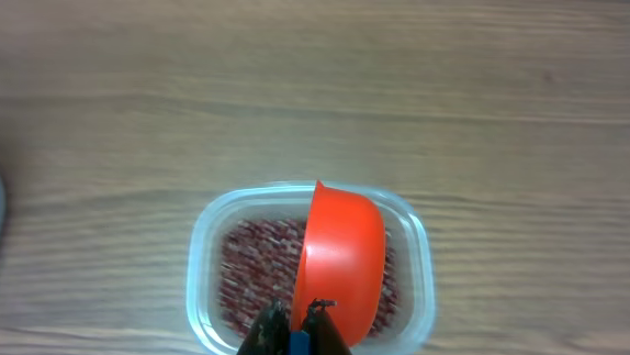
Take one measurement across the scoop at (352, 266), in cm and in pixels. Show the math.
Physical span ~ 2.9 cm
Edge pixels: (301, 257), (382, 272)
Span in the image = sqrt((382 - 301)**2 + (272 - 257)**2) = 82 px
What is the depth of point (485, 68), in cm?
38.1
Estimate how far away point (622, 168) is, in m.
0.346
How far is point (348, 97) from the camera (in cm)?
36.3
